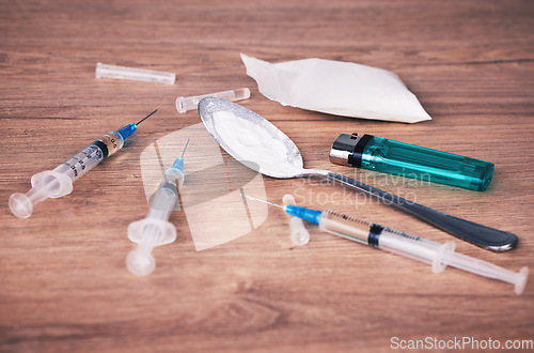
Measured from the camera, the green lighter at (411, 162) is 38 cm away.
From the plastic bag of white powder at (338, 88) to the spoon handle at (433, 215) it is 11 cm.
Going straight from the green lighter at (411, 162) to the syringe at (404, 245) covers 6 cm.
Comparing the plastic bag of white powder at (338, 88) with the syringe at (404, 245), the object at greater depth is the plastic bag of white powder.
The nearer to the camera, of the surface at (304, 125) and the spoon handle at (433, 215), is the spoon handle at (433, 215).
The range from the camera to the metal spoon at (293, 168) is 38 cm.
